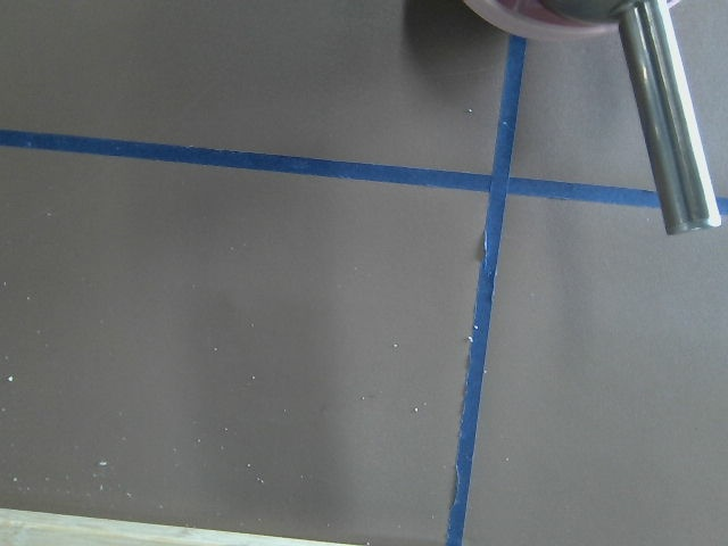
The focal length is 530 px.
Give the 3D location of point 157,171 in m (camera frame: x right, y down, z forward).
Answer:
(-0.128, -0.062, 0.323)

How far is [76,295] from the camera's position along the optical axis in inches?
13.10

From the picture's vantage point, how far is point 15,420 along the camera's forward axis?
34.2 centimetres

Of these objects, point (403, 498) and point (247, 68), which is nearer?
point (247, 68)

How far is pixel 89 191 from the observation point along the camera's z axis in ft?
1.069

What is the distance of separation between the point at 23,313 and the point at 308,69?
237 millimetres

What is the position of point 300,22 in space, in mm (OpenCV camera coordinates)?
(-38, -148, 312)

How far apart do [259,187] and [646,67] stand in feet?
0.695

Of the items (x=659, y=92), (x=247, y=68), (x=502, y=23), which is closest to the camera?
(x=659, y=92)

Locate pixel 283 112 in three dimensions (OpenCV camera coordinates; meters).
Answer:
(-0.049, -0.096, 0.317)

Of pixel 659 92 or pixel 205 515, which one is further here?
pixel 205 515

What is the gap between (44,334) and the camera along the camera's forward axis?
336 millimetres

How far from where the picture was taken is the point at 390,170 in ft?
1.044

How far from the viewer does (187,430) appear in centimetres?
33.9

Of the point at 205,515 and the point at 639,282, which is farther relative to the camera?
the point at 205,515

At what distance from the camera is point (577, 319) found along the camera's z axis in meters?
0.324

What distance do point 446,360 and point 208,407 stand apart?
15.5 cm

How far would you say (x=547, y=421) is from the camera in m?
0.331

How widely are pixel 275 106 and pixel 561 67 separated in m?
0.171

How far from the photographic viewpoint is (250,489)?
34.1cm

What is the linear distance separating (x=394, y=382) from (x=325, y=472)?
74 mm

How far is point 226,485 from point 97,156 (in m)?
0.224

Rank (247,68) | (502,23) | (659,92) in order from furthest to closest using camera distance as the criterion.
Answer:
(247,68) → (502,23) → (659,92)
